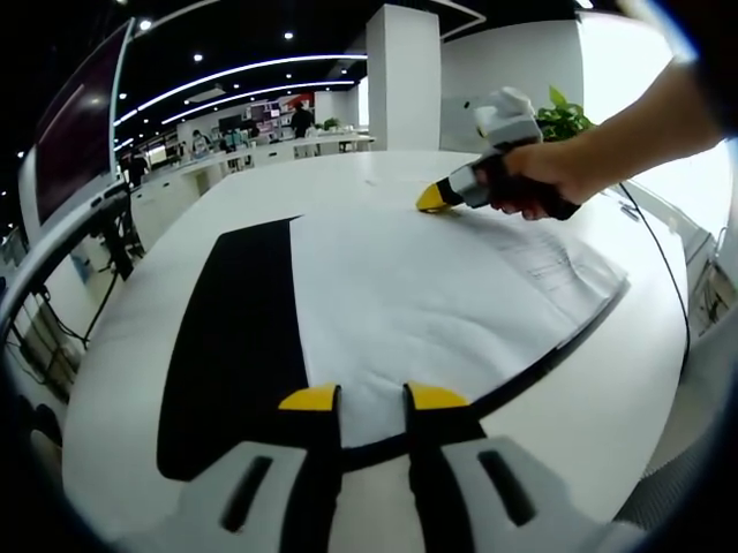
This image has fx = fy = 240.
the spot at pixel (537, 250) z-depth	22.3 cm.
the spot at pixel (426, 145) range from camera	269.6 cm.
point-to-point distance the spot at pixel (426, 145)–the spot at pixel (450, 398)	317.9 cm.
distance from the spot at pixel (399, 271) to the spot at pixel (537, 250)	16.4 cm.
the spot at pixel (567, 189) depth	16.8 cm.
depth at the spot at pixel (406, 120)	242.7 cm.
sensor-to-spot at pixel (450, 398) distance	9.3 cm.
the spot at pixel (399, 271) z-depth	20.7 cm.
